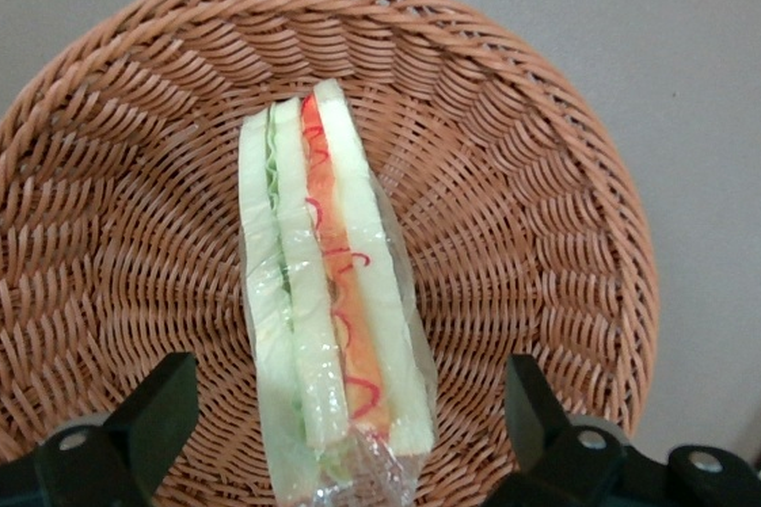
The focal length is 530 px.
1. Estimate the sideways and vertical offset of the basket at pixel (99, 265) from the gripper's line of sight.
left by 13.1 centimeters / up by 0.2 centimeters
2. Compute the distance along the gripper's forward axis from the finger tips to the basket at pixel (99, 265).
9.4 centimeters
